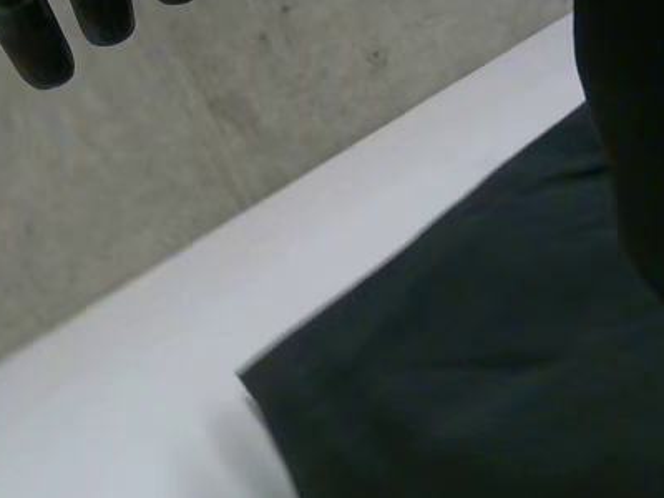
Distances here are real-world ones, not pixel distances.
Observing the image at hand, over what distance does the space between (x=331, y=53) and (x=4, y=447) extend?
0.503 meters

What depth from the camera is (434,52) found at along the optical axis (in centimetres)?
77.4

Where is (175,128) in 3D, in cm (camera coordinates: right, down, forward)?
(-16.2, -12.5, 66.3)

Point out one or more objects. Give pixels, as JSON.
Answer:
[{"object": "cloth", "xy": [532, 444]}]

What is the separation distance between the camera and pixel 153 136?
2.151 ft

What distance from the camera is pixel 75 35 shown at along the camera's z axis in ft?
1.978

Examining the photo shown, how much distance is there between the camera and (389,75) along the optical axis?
0.755 meters

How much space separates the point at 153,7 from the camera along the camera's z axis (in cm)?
62.9

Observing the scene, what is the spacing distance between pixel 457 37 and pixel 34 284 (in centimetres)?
55.4

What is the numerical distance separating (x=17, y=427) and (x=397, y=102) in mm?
524

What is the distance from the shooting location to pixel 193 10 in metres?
0.647

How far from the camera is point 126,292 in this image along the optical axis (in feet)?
2.121

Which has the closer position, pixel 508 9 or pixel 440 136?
pixel 440 136

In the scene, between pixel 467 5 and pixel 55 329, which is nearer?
pixel 55 329

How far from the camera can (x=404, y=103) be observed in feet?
2.530

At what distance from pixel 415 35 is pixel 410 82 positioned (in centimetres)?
5.4

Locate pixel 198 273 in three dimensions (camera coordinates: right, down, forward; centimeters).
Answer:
(-12.5, 2.2, 60.6)
